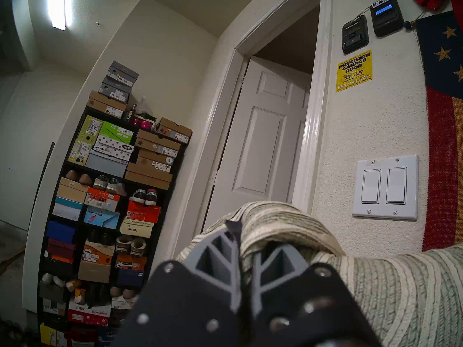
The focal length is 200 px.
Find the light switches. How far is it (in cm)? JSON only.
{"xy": [383, 188], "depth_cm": 34.3}
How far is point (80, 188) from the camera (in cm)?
111.4
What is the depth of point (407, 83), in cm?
36.1
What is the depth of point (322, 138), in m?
0.505
